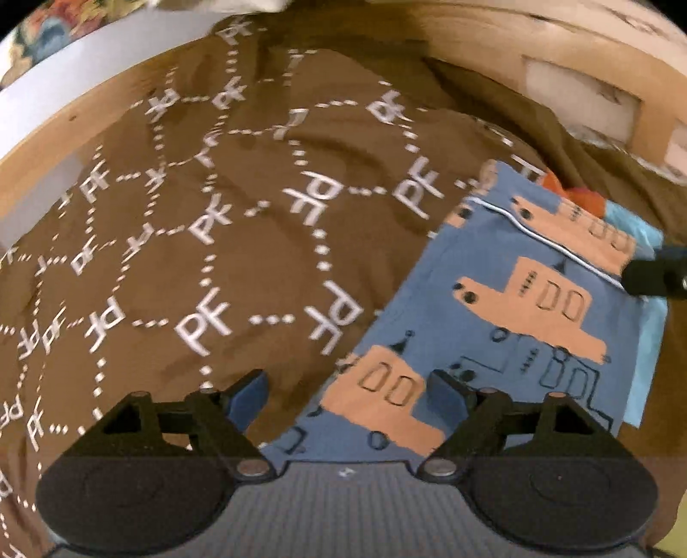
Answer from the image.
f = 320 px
Q: How much further away from here is point (432, 102) than the brown bedspread at (223, 240) in metres?
A: 0.037 metres
Q: Now find how far the pants at (507, 326) is from the brown bedspread at (223, 240). (Unit: metres)
A: 0.172 metres
Q: Quick check: how far is point (288, 372) from point (362, 316) in metres?
A: 0.051 metres
Q: distance camera the pants at (507, 326)
(Unit: metres)
A: 0.149 metres
